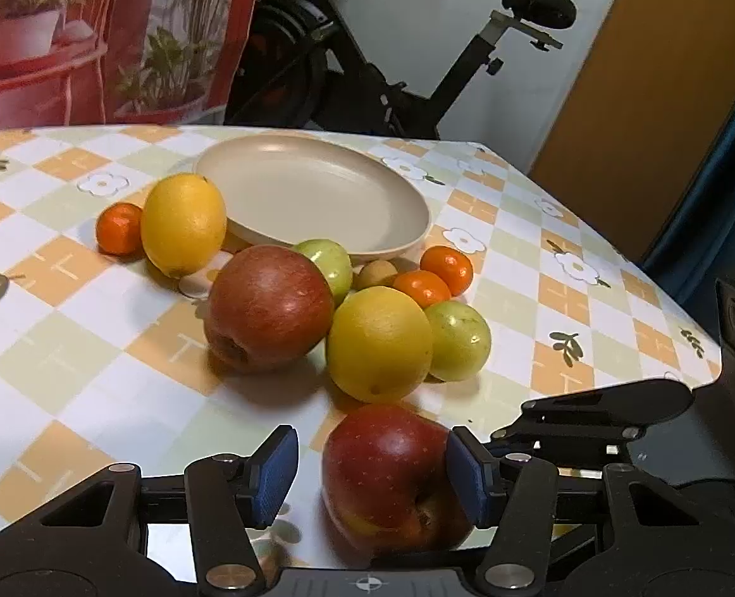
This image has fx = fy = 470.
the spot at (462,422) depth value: 262 millimeters
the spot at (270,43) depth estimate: 1248 millimeters
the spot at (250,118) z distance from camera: 1407 millimeters
